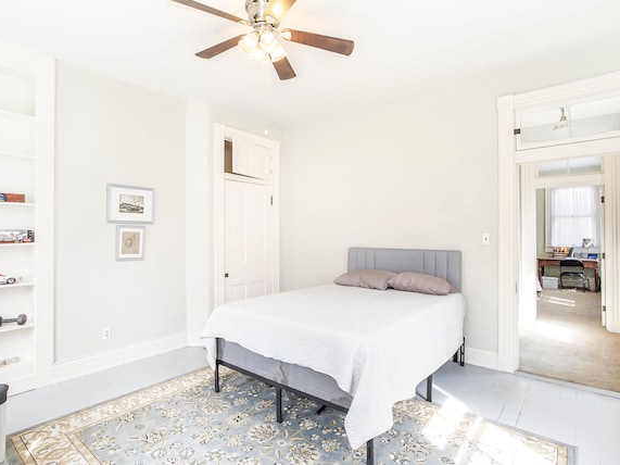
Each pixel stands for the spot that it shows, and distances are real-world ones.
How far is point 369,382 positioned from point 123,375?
97.0 inches

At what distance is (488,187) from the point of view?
328 centimetres

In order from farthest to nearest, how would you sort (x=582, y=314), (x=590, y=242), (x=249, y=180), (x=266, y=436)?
(x=590, y=242) > (x=582, y=314) > (x=249, y=180) > (x=266, y=436)

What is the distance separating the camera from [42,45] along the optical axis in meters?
2.71

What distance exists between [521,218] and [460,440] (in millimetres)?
3905

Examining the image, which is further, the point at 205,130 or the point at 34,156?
the point at 205,130

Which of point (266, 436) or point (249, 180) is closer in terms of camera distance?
point (266, 436)

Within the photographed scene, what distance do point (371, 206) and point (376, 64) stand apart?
1597mm

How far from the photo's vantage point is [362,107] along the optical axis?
405 cm

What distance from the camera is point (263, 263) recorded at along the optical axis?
4.63 meters

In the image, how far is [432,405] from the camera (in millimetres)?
2508

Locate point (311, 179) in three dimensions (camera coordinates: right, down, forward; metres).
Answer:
(0.01, -0.73, 4.66)

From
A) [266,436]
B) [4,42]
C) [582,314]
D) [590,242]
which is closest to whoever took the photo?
[266,436]

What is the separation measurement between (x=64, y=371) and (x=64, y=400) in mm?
470

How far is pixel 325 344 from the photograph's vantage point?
1.98m

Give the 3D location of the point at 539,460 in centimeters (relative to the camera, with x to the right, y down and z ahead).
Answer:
(128, 127, 190)

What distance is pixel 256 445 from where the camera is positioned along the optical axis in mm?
2021

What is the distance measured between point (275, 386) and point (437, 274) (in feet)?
6.67

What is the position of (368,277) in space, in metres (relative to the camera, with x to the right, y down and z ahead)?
(0.62, 0.47, 3.57)

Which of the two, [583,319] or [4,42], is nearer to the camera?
[4,42]

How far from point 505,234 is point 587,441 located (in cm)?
168

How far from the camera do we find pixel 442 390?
2.77 metres

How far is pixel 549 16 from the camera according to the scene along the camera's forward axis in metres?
2.35
